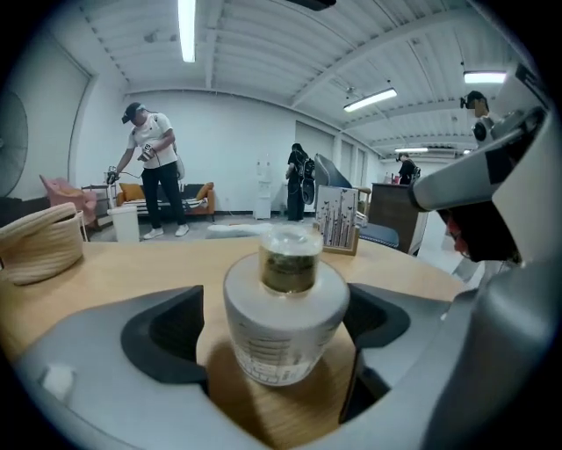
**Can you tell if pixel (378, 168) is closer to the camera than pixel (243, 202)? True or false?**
false

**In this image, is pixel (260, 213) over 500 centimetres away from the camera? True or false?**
false

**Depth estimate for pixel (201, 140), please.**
It's about 219 centimetres away.

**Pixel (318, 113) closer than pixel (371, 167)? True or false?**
true

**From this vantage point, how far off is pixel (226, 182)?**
Pixel (226, 182) sits about 264 centimetres away.

